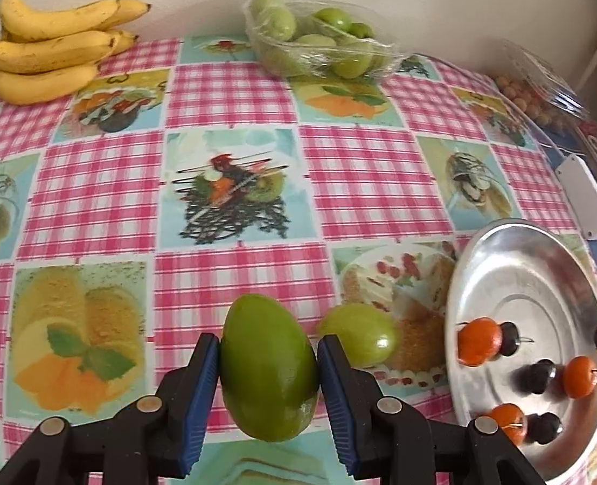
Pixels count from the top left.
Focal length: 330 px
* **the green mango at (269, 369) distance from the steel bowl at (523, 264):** 11.5 inches.
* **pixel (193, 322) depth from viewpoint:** 8.1 inches.
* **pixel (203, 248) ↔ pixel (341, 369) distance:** 6.3 inches.
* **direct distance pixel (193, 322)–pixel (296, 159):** 6.5 inches.
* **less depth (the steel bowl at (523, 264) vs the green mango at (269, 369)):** The green mango.
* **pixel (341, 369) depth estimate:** 3.9 inches.
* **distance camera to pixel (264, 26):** 11.6 inches.
